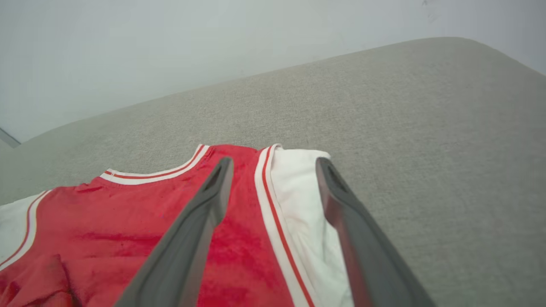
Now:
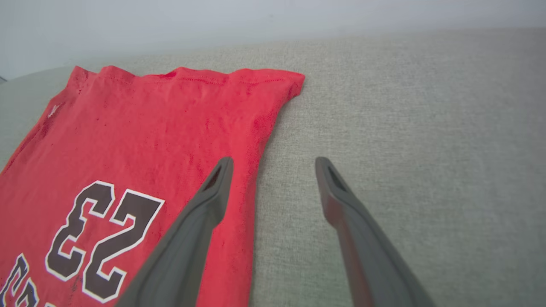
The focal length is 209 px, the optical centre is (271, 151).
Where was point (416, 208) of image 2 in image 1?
[314, 115]
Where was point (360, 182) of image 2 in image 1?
[286, 113]
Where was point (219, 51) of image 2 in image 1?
[208, 85]
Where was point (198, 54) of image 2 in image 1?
[195, 88]
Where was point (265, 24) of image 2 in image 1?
[240, 77]
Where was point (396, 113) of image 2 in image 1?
[305, 86]
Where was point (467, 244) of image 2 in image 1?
[341, 122]
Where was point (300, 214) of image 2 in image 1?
[255, 130]
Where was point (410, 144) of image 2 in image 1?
[312, 95]
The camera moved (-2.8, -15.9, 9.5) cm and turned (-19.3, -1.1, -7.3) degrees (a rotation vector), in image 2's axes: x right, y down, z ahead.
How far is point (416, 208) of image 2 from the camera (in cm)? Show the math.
In image 1: (314, 115)
Lens distortion: small
Without the rotation = (314, 115) rotated by (19.3, 1.1, 7.3) degrees = (333, 42)
Parallax in y = 42 - 208 = -166 px
Pixels from centre = 42 - 151 = -109 px
Depth = (focal length * move down - pixels from centre * move ahead) / parallax = (209 * (-15.9) - (-109) * 9.5) / (-166) = (-3323.1 - (-1035.5)) / (-166) = -2287.6 / (-166) = 13.8 cm
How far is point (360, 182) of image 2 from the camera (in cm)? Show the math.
In image 1: (286, 113)
Lens distortion: small
Without the rotation = (286, 113) rotated by (19.3, 1.1, 7.3) degrees = (303, 35)
Parallax in y = 35 - 182 = -147 px
Pixels from centre = 35 - 151 = -116 px
Depth = (focal length * move down - pixels from centre * move ahead) / parallax = (209 * (-15.9) - (-116) * 9.5) / (-147) = (-3323.1 - (-1102)) / (-147) = -2221.1 / (-147) = 15.1 cm
